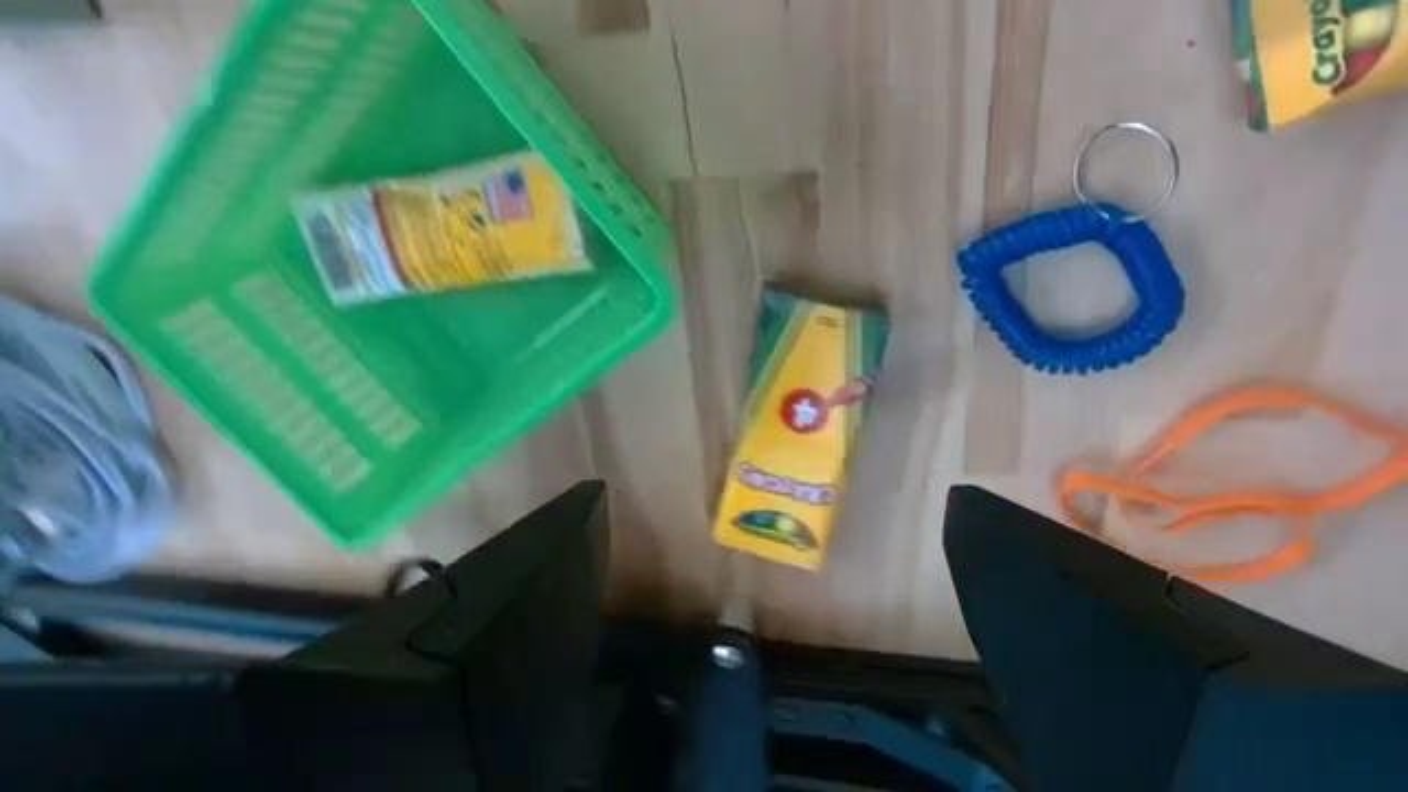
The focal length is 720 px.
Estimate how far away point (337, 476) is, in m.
0.24
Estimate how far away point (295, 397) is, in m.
0.24
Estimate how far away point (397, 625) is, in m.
0.07
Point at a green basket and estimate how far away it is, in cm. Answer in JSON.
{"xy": [368, 89], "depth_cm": 20.6}
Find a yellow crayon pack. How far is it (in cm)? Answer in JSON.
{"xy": [819, 350], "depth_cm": 21.0}
